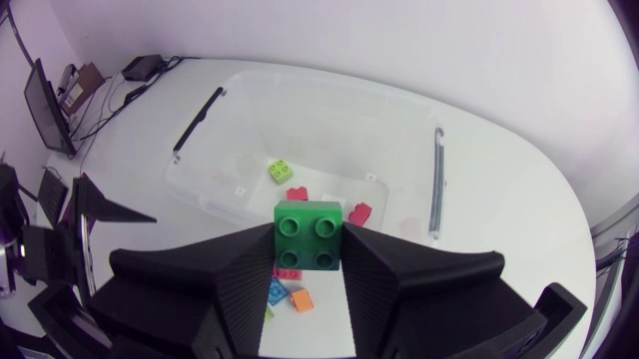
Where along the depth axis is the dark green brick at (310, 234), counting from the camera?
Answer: approx. 9.9 cm
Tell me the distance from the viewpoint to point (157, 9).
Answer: approx. 51.9 cm
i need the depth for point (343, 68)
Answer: approx. 53.6 cm
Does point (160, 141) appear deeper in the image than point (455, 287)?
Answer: yep
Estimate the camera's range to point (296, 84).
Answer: approx. 27.2 cm
